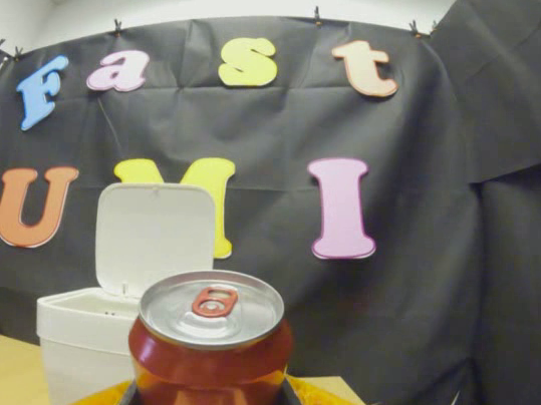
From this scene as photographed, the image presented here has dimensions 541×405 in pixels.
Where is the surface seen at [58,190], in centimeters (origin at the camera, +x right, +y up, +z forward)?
(-65.2, 6.1, 84.1)

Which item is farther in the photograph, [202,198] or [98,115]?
[98,115]

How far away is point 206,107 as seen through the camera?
954 millimetres

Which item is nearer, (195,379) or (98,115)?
(195,379)

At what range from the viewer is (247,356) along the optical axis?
0.312ft

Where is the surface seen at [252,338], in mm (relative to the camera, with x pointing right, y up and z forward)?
(-5, -51, 97)

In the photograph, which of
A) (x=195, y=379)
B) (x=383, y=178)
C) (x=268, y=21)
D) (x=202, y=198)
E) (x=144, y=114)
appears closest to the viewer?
(x=195, y=379)

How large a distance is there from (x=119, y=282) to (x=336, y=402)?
45.0cm

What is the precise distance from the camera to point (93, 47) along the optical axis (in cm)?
101.9

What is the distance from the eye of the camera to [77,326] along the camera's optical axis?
10.41 inches

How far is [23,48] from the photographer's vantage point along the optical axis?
1.081m

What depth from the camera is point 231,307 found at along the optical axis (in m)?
0.110

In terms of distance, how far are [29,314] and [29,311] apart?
0.011m

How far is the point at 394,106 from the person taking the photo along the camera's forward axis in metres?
0.916

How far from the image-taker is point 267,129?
934 mm

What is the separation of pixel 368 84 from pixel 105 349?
1.039 metres

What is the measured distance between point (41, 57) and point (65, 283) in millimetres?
1130

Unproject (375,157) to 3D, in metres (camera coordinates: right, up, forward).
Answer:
(0.302, 0.148, 0.871)

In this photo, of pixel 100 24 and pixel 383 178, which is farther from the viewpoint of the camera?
pixel 100 24

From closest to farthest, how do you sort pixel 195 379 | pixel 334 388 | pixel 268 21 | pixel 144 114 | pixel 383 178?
pixel 195 379 → pixel 334 388 → pixel 383 178 → pixel 144 114 → pixel 268 21

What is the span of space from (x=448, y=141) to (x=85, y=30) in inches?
60.67

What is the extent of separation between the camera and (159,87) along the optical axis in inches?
38.30

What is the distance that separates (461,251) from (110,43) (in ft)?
4.836
